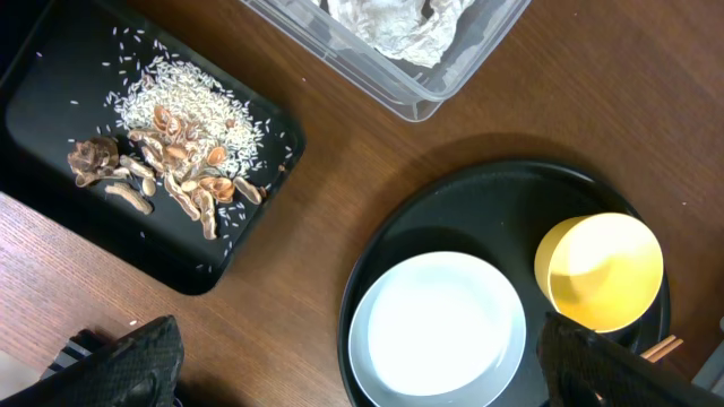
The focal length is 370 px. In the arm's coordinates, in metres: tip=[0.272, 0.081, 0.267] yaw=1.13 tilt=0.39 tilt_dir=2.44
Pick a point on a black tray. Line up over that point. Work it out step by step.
Black tray: at (57, 78)
Where the gripper would land: (333, 215)
Error right in the picture ≈ -0.250 m
Error up in the picture ≈ 0.125 m
Picture right, in the arm's axes = (cos(yaw), sin(yaw)) = (cos(1.13), sin(1.13)) = (0.427, 0.904)
Picture up, in the arm's axes = (-sin(yaw), cos(yaw)) = (-0.904, 0.427)
Move = error right * picture right + error up * picture up = -0.250 * (0.427, 0.904) + 0.125 * (-0.904, 0.427) = (-0.220, -0.173) m
Goal = tip + move = (0.272, 0.081) + (-0.220, -0.173) = (0.052, -0.092) m
Distance to move = sqrt((-0.220)^2 + (-0.173)^2) = 0.280 m
Lined up before the move (within 0.02 m)? 0.280 >= 0.02, so no
